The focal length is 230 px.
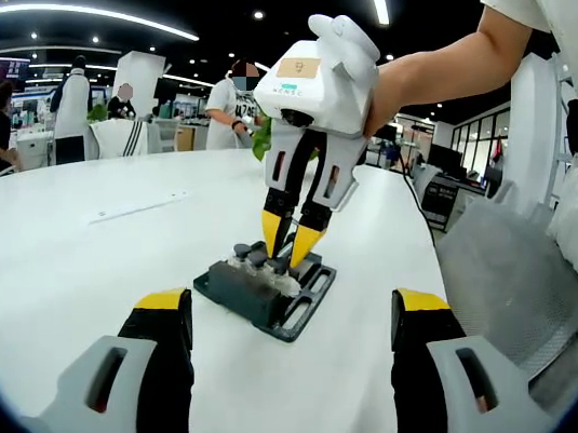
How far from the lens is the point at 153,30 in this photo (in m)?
2.460

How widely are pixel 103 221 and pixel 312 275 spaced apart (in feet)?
1.292

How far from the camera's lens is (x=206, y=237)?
381mm

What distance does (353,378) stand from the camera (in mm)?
172

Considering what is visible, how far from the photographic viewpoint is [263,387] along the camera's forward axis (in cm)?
15.5

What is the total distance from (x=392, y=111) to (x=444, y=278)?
34.1cm

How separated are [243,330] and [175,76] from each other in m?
5.883

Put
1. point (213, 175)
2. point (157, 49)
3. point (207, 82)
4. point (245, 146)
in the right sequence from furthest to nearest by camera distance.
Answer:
point (207, 82)
point (157, 49)
point (245, 146)
point (213, 175)

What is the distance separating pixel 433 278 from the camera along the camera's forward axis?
1.157 feet

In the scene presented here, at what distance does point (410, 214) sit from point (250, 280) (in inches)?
26.40

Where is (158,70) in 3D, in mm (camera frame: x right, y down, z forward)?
(-2740, -2958, 3439)

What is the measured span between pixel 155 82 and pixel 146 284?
497.0cm

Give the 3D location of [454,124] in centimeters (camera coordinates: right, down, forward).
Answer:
(459.2, -240.2, 469.6)

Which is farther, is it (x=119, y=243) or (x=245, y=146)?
(x=245, y=146)

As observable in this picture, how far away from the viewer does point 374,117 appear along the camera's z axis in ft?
0.548

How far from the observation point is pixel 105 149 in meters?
0.748

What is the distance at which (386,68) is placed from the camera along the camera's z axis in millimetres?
166

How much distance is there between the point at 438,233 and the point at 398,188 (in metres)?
1.806

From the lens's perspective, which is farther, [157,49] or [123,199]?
[157,49]

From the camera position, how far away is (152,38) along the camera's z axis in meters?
2.740

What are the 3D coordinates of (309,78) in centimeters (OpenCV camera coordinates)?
(1.2, -7.7, 11.0)

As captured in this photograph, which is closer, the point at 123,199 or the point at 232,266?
the point at 232,266

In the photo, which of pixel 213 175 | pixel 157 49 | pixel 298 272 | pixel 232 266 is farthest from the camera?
pixel 157 49
